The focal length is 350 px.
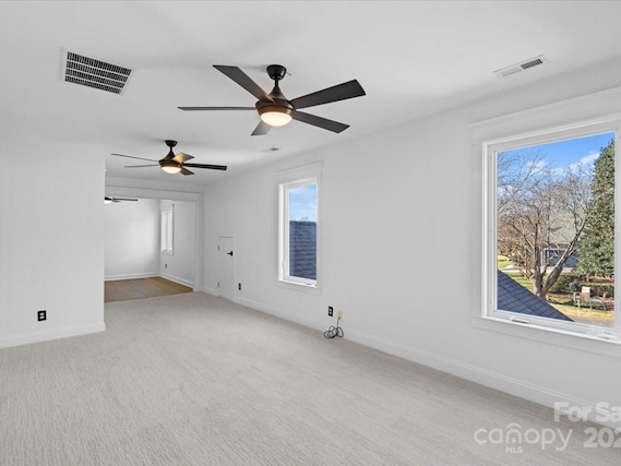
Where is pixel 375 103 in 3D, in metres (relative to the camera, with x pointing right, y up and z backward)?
(0.62, 1.23, -3.32)

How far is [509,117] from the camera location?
301 cm

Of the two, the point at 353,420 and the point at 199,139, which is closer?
the point at 353,420

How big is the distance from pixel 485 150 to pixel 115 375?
4102mm

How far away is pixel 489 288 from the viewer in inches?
127

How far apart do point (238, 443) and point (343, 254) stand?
2704 mm

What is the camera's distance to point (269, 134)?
14.4 feet

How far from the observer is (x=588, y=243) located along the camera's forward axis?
2.70 metres

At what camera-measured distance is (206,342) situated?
4.50 meters

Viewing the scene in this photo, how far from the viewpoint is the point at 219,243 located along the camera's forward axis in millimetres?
7671

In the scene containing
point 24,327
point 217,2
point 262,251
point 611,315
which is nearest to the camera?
point 217,2

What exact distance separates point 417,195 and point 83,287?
15.1ft

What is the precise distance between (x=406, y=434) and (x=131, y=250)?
10.5m

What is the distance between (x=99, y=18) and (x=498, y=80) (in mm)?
2818

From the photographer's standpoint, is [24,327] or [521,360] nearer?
[521,360]

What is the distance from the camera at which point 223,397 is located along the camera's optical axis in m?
2.96

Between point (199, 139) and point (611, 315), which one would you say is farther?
point (199, 139)

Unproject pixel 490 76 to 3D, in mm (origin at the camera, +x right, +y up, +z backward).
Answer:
(1420, 1231, -2747)

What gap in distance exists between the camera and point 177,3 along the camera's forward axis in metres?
1.89

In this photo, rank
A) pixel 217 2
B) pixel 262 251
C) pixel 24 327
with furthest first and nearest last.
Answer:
pixel 262 251, pixel 24 327, pixel 217 2

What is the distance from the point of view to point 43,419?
8.68 feet

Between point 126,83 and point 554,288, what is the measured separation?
3906 millimetres

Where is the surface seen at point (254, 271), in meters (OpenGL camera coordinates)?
(-1.02, -0.70, -6.47)
